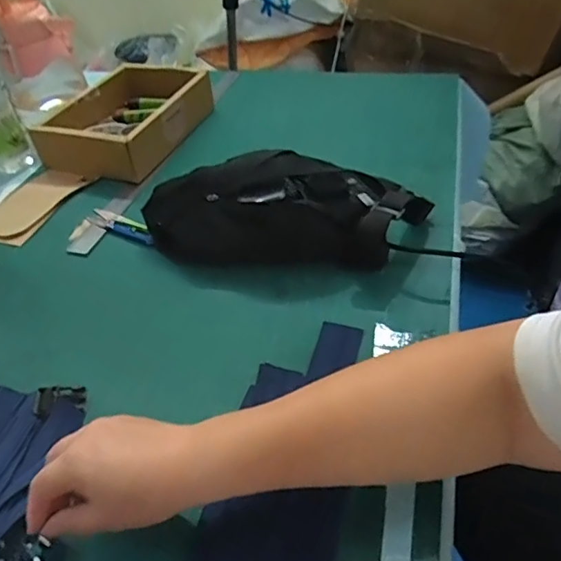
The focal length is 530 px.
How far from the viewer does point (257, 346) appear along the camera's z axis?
49.3cm

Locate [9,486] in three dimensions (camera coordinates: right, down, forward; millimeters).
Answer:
(-203, 154, 397)

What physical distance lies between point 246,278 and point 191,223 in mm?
90

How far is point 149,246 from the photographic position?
617 millimetres

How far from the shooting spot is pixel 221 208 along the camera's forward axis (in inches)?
22.11

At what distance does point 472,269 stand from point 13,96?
1.164m

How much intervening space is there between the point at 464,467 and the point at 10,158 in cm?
73.0

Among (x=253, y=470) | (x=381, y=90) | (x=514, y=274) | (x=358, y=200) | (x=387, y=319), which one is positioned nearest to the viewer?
(x=253, y=470)

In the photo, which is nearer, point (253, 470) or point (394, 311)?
point (253, 470)

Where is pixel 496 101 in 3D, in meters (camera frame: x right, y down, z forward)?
(0.625, -0.519, 1.526)

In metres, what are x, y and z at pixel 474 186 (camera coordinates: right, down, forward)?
(0.509, -0.245, 1.381)

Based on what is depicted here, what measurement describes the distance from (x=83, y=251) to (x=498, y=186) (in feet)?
3.733

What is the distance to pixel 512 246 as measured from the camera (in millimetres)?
1415

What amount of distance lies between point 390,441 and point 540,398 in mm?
93

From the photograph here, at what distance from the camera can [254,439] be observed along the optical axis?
328 millimetres

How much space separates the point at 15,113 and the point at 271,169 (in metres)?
0.450

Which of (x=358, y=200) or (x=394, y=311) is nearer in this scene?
(x=394, y=311)

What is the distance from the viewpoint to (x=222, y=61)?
1633mm

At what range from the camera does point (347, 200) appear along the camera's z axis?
0.579 metres

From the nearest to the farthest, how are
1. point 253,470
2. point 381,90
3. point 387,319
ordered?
point 253,470 → point 387,319 → point 381,90

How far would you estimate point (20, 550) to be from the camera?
37.3 cm

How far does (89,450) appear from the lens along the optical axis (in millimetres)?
334

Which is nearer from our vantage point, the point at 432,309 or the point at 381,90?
the point at 432,309
